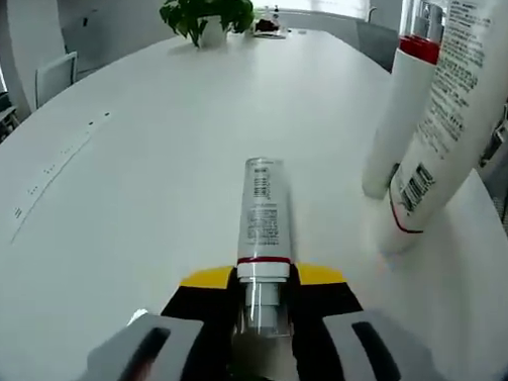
Input: If the photo is rotated 90 degrees clockwise, which ends up farther left: the small bottle at x=379, y=171 or the white tube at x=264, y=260?
Output: the white tube
Input: To move the white tube onto the spot of the small bottle at x=379, y=171 by the shortest path, which way does it go in the image, right or left?
Output: right
Input: If the small bottle at x=379, y=171 is the target, which direction of camera turn would worsen the aim, right or left?
Output: left
Input: Measuring in pixels up from the bottom edge of the photo, is the potted plant at a lesser height than the small bottle at x=379, y=171?
Output: no
